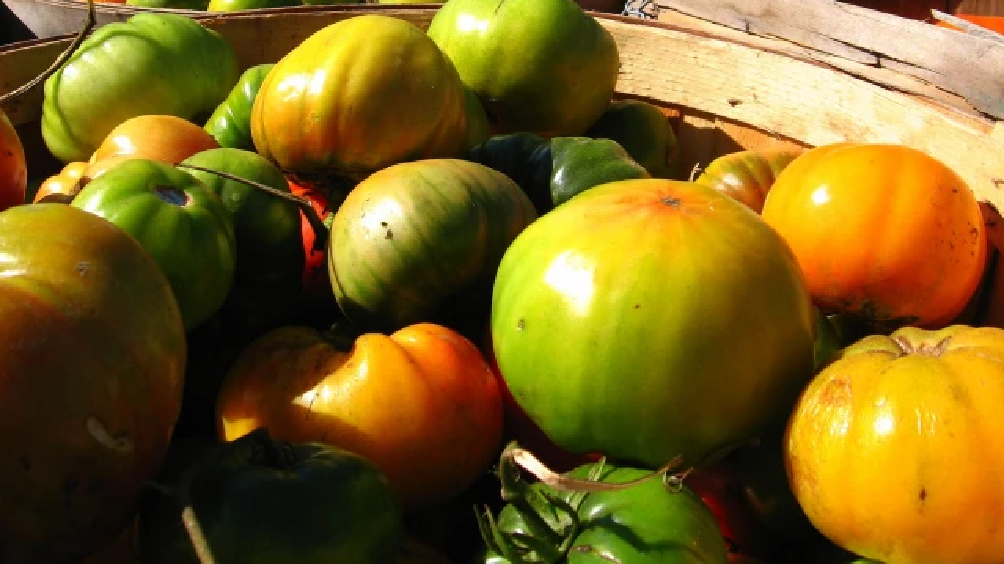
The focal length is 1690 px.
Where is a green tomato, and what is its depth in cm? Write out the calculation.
Location: (652, 324)
Edges: (492, 308), (813, 336)
Size in pixels = √((813 - 492)² + (336 - 308)²) = 322 px
True size ≈ 10.3 cm
Depth = focal length × true size / size in pixels = 1690 × 10.3 / 322 = 54.1 cm
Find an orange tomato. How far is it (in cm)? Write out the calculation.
Location: (374, 402)
Edges: (227, 377), (500, 428)
Size in pixels = √((500 - 227)² + (428 - 377)²) = 278 px
True size ≈ 9.3 cm
Depth = focal length × true size / size in pixels = 1690 × 9.3 / 278 = 56.5 cm
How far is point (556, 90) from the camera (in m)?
0.72
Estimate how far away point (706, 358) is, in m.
0.53
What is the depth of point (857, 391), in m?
0.53
